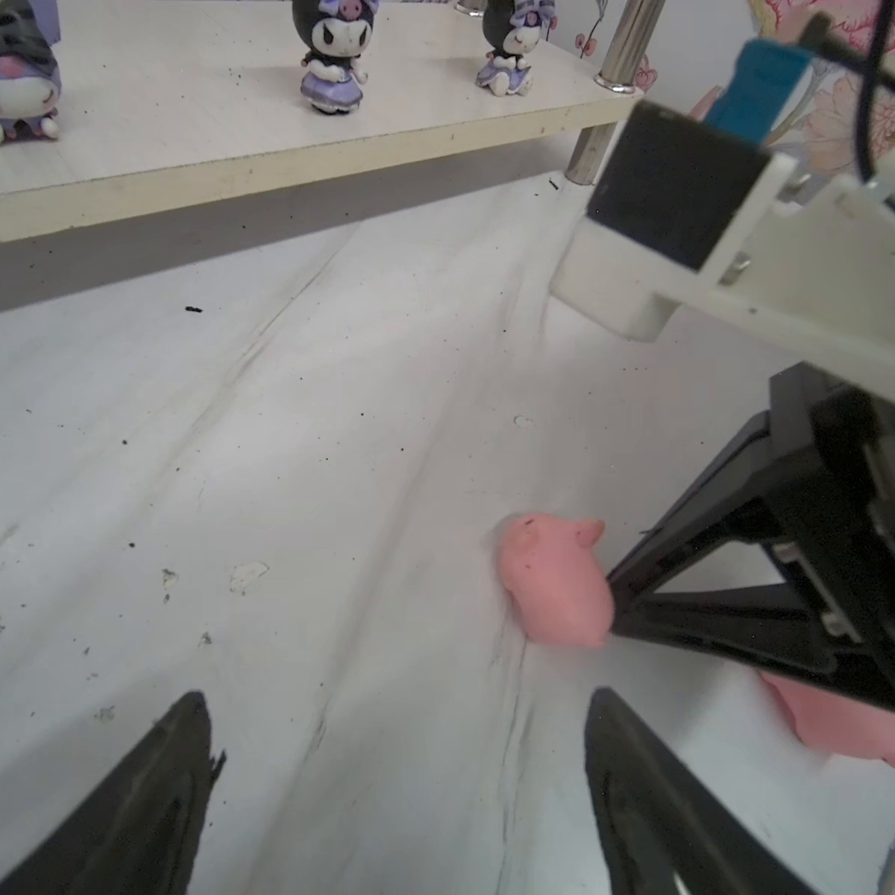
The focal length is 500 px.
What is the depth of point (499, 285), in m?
0.304
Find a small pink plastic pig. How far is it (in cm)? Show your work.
Pixel: (549, 570)
Edges: (501, 580), (605, 580)
Size in pixels = 605 − 501 = 104 px
Real size ≈ 3.4 cm
Depth = focal length × real size / size in pixels = 500 × 3.4 / 104 = 16.3 cm
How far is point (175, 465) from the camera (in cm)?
19.2
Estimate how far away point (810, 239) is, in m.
0.114
